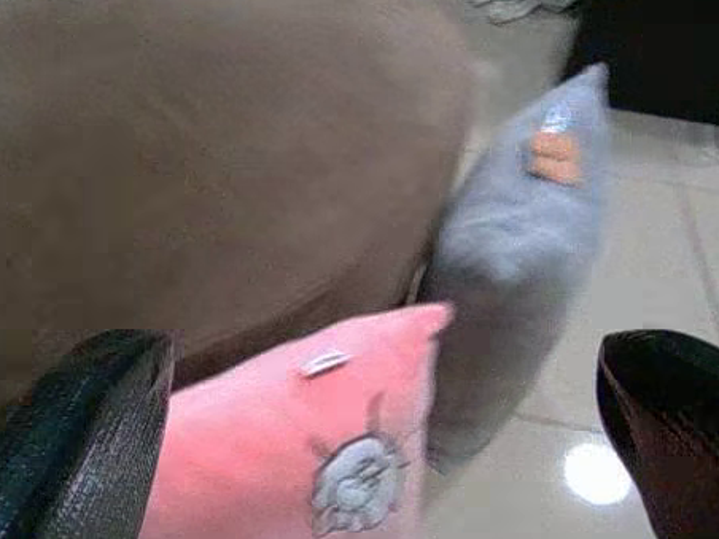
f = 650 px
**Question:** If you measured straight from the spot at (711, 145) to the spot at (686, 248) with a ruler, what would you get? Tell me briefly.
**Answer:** They're about 334 mm apart.

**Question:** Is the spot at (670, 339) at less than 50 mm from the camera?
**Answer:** no

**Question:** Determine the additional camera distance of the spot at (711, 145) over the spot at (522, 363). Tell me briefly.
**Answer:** The gap is 691 mm.

